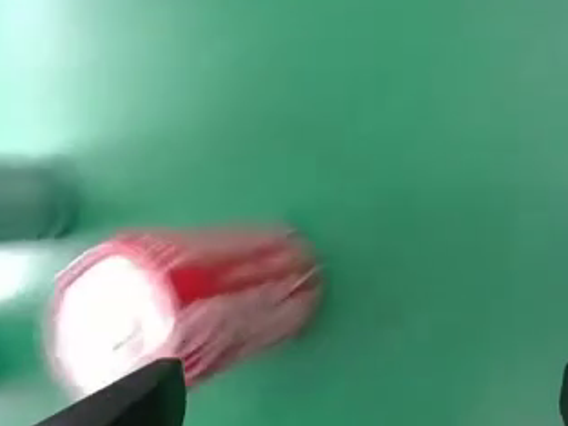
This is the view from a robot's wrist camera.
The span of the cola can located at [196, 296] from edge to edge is 6 cm.
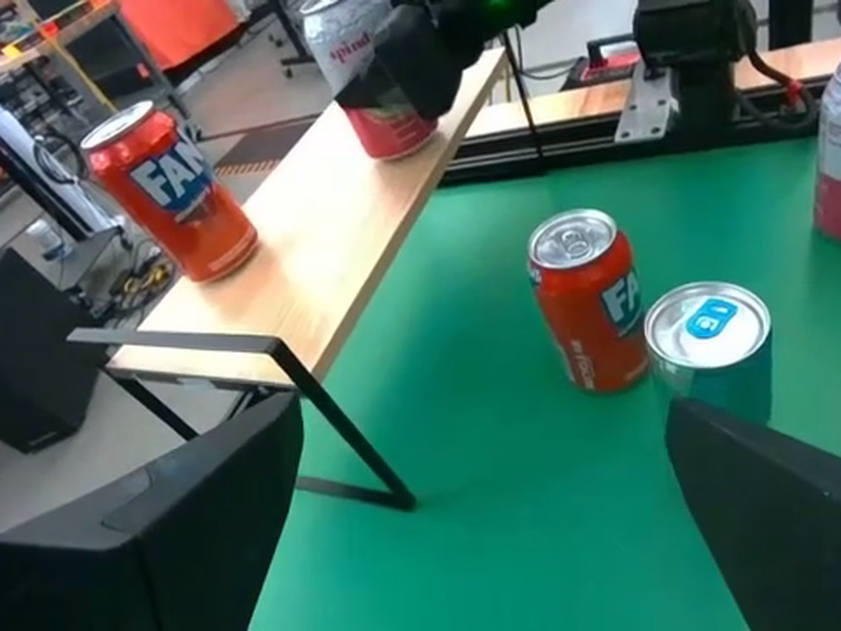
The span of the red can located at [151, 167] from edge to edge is 6 cm.
